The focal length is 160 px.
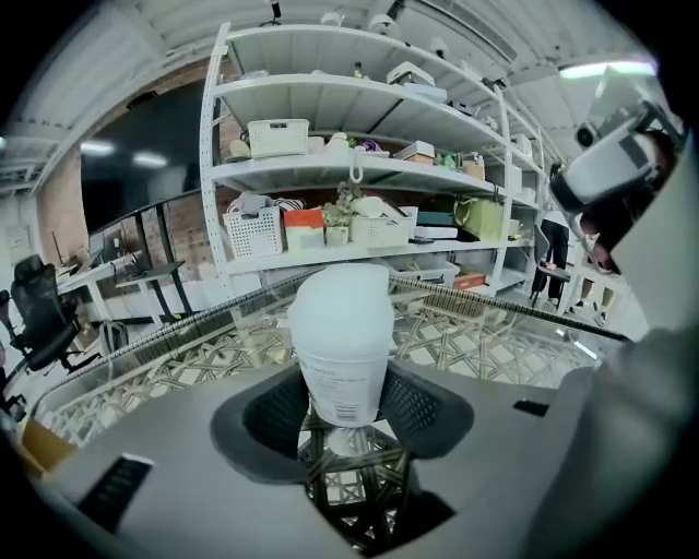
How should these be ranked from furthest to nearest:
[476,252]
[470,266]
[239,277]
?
[476,252] → [470,266] → [239,277]

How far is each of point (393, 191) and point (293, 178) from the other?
0.89 m

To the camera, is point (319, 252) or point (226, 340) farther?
point (319, 252)

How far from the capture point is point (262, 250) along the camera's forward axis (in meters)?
0.70

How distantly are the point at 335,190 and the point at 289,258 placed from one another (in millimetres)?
802

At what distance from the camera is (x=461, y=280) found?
1.19 meters

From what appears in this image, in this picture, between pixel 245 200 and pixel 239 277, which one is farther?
pixel 239 277

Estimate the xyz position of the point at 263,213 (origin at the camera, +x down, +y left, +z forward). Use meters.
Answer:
(-0.282, 0.342, 0.630)

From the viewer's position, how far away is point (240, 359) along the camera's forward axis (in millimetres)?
149

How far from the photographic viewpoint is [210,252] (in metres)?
1.15

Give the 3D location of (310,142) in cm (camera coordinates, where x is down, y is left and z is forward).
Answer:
(-76.3, 18.8, 74.8)

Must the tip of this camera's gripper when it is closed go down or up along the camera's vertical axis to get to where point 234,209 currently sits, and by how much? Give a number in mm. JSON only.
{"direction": "up", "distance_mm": 380}

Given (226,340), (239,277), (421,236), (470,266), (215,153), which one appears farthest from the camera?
(470,266)

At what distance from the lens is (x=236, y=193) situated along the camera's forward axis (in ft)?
3.46

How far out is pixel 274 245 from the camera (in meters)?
0.71

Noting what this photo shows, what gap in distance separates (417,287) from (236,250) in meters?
0.74

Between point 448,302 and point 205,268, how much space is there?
1.66 m

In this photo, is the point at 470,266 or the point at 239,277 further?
the point at 470,266

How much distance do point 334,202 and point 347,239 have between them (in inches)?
19.45

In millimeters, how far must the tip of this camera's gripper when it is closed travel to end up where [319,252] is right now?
668

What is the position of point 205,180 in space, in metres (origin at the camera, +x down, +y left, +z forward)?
(-0.410, 0.572, 0.497)

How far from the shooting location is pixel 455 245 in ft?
3.03

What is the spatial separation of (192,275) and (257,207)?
1.18 m

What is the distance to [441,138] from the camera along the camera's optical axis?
3.205 feet

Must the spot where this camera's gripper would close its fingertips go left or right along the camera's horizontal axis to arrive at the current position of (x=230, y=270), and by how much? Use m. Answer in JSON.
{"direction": "left", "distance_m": 0.524}

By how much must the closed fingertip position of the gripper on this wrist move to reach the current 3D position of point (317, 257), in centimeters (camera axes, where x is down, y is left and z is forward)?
(-15.8, 13.4, 63.2)

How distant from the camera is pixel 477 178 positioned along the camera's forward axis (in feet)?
2.64
